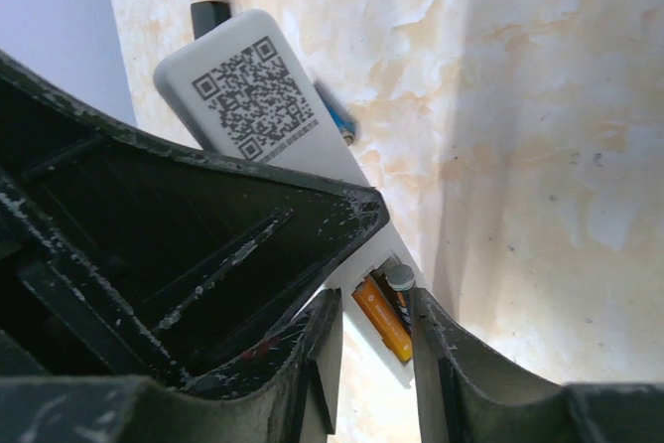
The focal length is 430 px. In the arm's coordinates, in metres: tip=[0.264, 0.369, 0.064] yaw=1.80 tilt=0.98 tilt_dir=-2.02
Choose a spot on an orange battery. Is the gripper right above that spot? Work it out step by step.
Orange battery: pixel (366, 294)
Going straight down, the gripper lands at: (374, 296)
Gap right in the image ≈ -0.009 m
Gap up in the image ≈ -0.003 m
Image right, in the arm's axes = (cos(yaw), sin(yaw)) = (cos(1.80), sin(1.80)) = (-0.227, 0.974)
Image up, in the arm's axes = (-sin(yaw), cos(yaw)) = (-0.974, -0.227)
Move = gap right × image right + gap up × image up = -0.009 × (-0.227, 0.974) + (-0.003) × (-0.974, -0.227) = (0.005, -0.008) m
New position = tip + move = (0.264, 0.369) + (0.005, -0.008) = (0.269, 0.361) m
Length of the move = √(0.005² + (-0.008)²) = 0.009 m
Lined up (within 0.02 m)? 0.009 < 0.02, so yes
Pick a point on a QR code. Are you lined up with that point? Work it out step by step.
QR code: pixel (247, 89)
Going straight down, the gripper lands at: (374, 296)
Gap right in the image ≈ -0.014 m
Gap up in the image ≈ 0.067 m
Image right, in the arm's axes = (cos(yaw), sin(yaw)) = (cos(1.80), sin(1.80)) = (-0.227, 0.974)
Image up, in the arm's axes = (-sin(yaw), cos(yaw)) = (-0.974, -0.227)
Move = gap right × image right + gap up × image up = -0.014 × (-0.227, 0.974) + 0.067 × (-0.974, -0.227) = (-0.062, -0.029) m
New position = tip + move = (0.264, 0.369) + (-0.062, -0.029) = (0.202, 0.340) m
Length of the move = √((-0.062)² + (-0.029)²) = 0.068 m
Lined up (within 0.02 m)? 0.068 ≥ 0.02, so no
